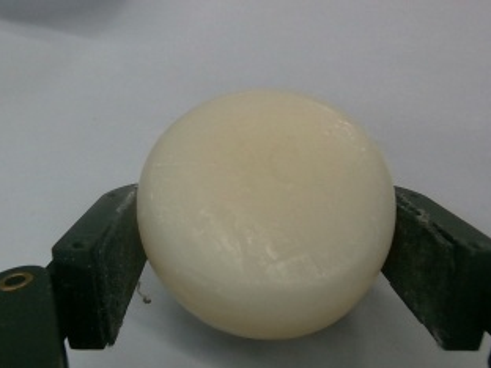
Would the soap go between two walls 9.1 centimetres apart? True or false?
true
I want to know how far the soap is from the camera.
Somewhere near 7.6 centimetres.
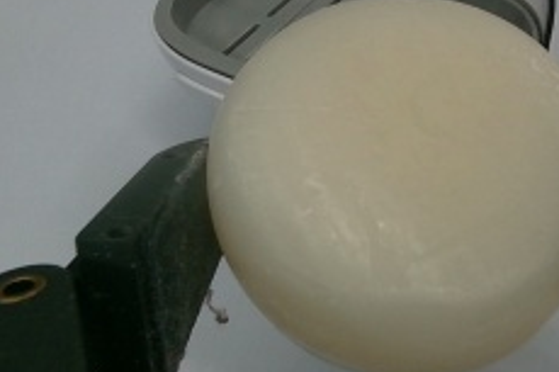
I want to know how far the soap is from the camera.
Somewhere near 7.7 centimetres.
